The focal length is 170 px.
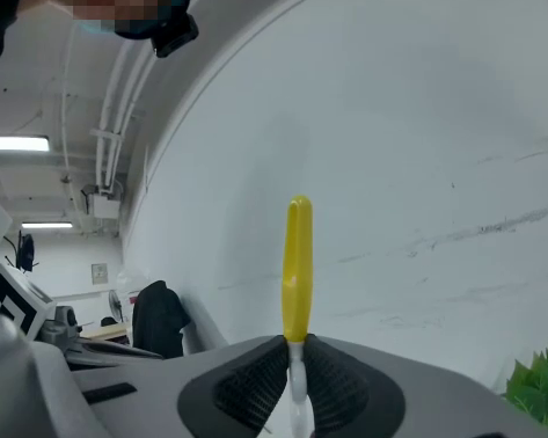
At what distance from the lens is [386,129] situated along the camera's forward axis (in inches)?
11.77

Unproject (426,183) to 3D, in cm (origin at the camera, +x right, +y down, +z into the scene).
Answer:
(26.3, -7.3, 24.2)

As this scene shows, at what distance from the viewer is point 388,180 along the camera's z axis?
289 mm

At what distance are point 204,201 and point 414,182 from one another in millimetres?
729

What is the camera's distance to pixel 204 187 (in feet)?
2.481

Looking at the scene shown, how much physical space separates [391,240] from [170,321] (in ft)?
2.643

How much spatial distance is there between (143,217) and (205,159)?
148.9 cm

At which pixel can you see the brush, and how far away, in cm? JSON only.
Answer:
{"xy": [298, 262], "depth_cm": 9.2}

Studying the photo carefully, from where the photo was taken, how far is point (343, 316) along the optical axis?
31.0cm

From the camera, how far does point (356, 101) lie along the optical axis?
347 millimetres

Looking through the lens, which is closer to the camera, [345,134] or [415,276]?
[415,276]

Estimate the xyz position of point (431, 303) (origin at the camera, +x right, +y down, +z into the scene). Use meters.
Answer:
(0.269, 0.136, 0.206)

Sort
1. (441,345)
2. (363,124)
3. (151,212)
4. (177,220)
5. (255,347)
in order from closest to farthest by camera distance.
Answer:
(255,347) → (441,345) → (363,124) → (177,220) → (151,212)

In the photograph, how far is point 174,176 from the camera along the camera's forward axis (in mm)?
1058

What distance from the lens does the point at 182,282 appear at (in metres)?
0.880

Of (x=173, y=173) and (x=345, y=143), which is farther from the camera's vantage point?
(x=173, y=173)

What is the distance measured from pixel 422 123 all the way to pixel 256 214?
1.498 ft

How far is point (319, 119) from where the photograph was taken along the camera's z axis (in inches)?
16.10
